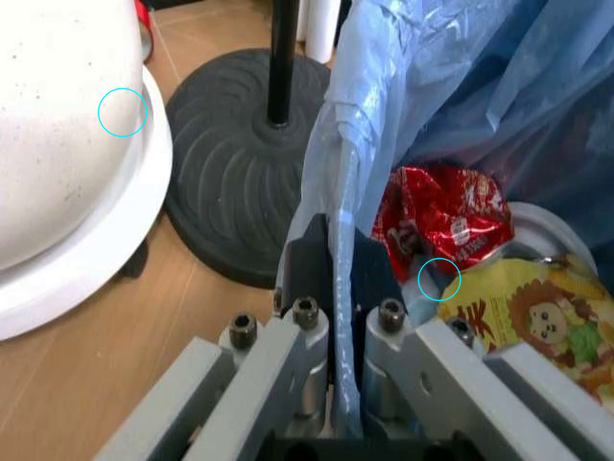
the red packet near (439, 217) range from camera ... 20.0 cm
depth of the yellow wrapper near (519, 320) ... 18.0 cm
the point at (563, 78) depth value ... 17.0 cm
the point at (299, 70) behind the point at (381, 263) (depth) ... 50.9 cm
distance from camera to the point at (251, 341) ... 9.1 cm
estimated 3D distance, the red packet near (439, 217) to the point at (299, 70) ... 48.6 cm
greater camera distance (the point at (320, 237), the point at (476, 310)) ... the point at (476, 310)
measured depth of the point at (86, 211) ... 33.2 cm
